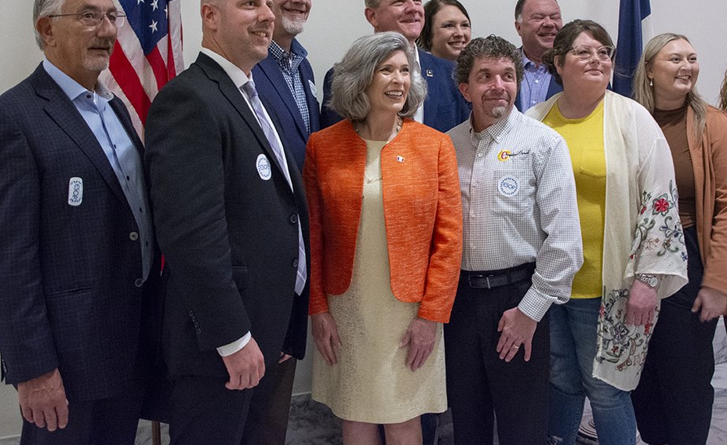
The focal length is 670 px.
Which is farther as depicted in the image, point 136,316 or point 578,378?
point 578,378

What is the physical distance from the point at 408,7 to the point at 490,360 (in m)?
1.45

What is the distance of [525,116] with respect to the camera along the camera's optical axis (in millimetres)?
2301

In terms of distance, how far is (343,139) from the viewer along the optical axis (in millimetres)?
2182

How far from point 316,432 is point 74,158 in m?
2.02

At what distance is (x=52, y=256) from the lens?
1.71 metres

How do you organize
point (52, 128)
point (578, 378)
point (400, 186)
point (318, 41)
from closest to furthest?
point (52, 128), point (400, 186), point (578, 378), point (318, 41)

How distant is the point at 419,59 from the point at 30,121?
1.55m

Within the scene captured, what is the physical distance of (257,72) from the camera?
7.95 ft

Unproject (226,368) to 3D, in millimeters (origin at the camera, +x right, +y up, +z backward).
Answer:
(-351, -375, -1760)

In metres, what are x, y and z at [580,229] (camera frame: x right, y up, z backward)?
(0.75, -0.03, -2.29)

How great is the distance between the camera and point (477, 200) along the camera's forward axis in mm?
2217

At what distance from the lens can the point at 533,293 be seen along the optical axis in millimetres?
2149

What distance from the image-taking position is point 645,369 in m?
2.69

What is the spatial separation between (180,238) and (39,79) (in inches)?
23.8

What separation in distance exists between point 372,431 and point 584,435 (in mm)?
1416

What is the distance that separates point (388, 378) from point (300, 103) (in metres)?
1.09

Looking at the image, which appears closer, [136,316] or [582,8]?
[136,316]

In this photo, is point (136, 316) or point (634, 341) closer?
point (136, 316)

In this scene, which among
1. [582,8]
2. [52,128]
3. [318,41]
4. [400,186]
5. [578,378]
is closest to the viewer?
[52,128]

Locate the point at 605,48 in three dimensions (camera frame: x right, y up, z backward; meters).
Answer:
(0.86, 0.62, -2.34)

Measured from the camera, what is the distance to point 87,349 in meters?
1.74

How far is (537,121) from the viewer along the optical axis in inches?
90.6
